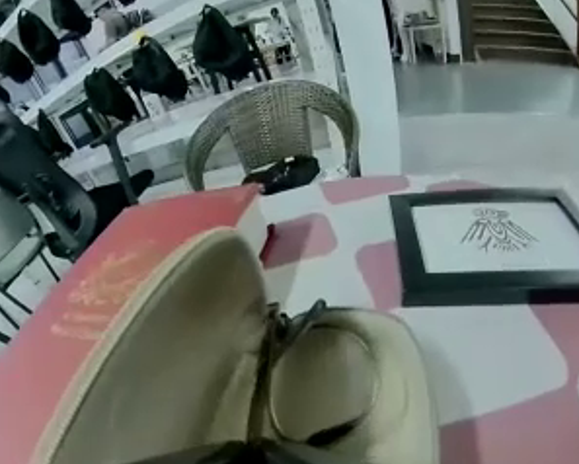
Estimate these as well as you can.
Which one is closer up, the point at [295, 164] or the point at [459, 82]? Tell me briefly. the point at [295, 164]
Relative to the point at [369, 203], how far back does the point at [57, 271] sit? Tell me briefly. Around 1.549 m deeper.
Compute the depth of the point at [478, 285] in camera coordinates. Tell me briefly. It's 0.161 m away.
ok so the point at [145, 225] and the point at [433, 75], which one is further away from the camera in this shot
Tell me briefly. The point at [433, 75], I'd say.
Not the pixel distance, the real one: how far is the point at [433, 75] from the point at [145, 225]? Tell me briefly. It's about 2.837 m.
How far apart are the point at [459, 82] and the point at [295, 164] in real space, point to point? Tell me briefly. Approximately 1.927 m.
